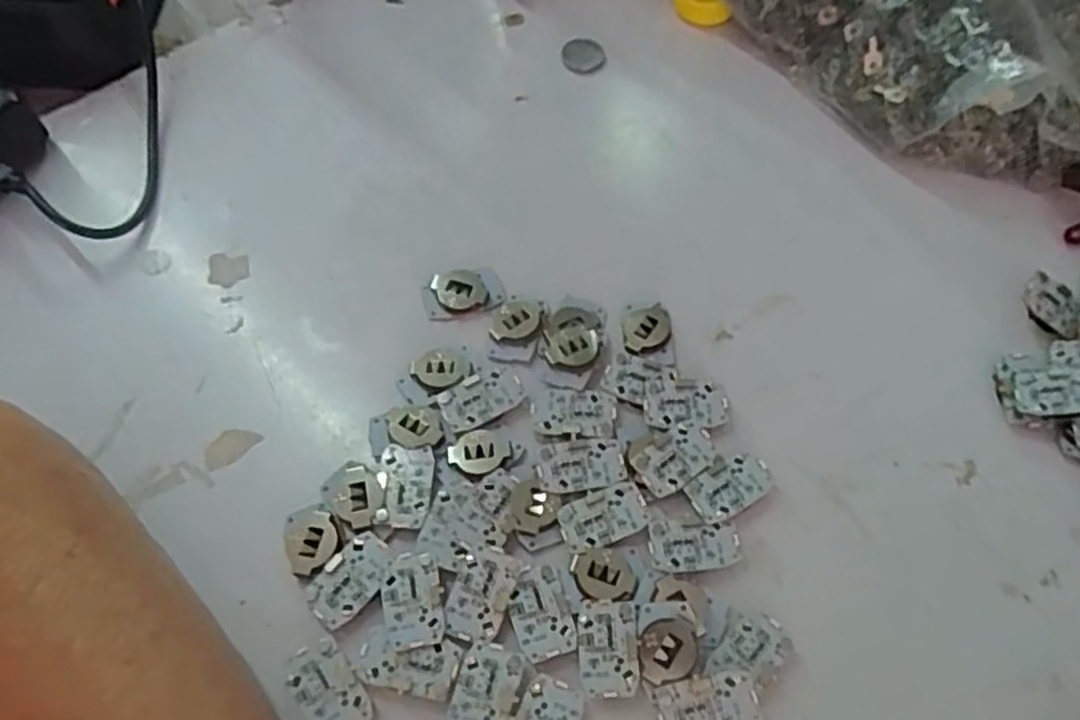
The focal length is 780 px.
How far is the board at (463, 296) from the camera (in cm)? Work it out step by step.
Opposite edges: (424, 303), (499, 282)
Actual size ≈ 2.9 cm
Size in the image = √((499 - 424)² + (303 - 282)²) = 78 px
Depth = focal length · actual size / size in the image = 780 · 2.9 / 78 = 29.0 cm
